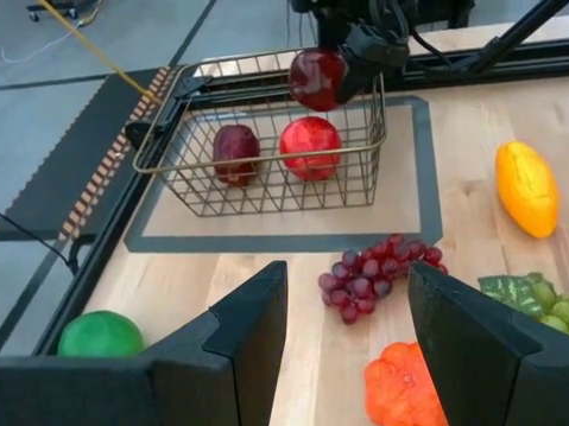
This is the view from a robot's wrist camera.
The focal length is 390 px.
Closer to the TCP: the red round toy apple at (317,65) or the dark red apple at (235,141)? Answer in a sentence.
Go with the red round toy apple.
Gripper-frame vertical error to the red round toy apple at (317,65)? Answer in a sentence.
Go 0.068 m up.
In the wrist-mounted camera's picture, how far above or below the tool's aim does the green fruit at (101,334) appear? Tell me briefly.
Estimate: 0.177 m down.
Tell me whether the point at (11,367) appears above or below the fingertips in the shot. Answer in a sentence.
In the shot, the point at (11,367) is below the fingertips.
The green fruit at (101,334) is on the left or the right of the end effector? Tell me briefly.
Left, I think.
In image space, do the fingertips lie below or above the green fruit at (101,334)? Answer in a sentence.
In the photo, the fingertips are above the green fruit at (101,334).
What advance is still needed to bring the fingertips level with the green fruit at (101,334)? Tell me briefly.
Looks like 0.212 m.
